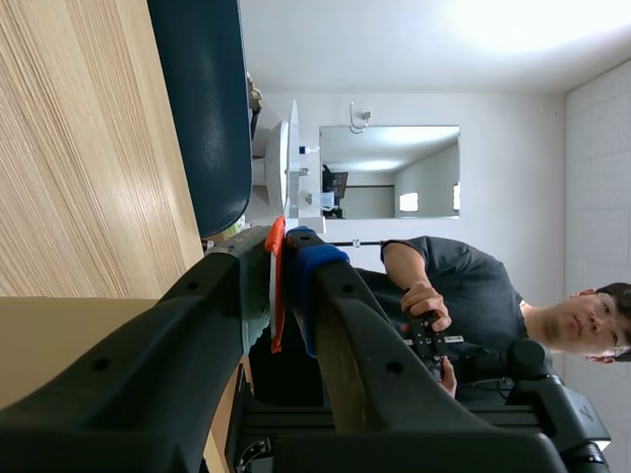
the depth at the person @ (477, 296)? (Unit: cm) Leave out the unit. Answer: 101.4
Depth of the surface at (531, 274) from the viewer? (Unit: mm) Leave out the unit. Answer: 2602
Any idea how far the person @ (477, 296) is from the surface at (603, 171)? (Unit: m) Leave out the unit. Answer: 1.828
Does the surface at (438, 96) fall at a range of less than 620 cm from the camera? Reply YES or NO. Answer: YES
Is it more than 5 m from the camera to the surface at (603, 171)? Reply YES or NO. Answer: NO
